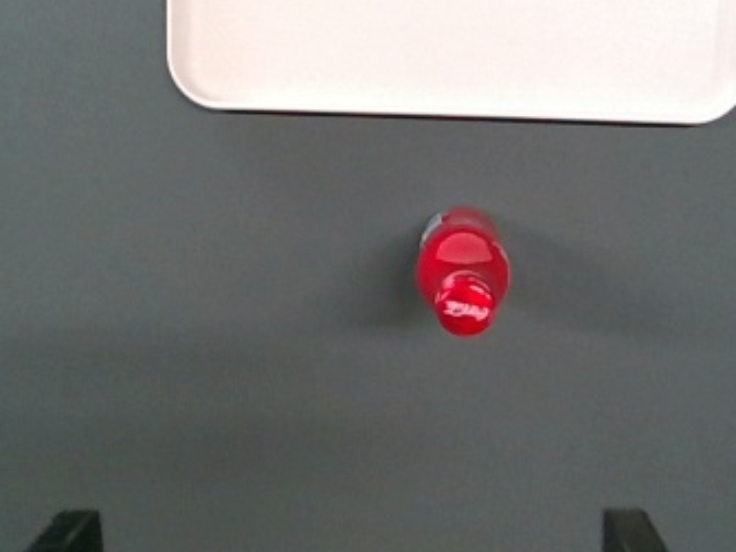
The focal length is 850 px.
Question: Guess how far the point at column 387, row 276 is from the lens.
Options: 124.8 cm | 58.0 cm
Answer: 58.0 cm

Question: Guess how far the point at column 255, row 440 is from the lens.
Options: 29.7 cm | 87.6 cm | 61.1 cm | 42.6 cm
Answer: 61.1 cm

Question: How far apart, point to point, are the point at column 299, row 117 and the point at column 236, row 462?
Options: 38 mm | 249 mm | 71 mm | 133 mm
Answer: 249 mm

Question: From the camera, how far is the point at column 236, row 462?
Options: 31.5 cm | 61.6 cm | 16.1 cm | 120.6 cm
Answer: 61.6 cm

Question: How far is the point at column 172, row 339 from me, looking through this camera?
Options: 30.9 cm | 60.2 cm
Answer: 60.2 cm

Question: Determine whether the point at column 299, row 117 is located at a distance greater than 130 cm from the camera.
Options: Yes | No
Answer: No

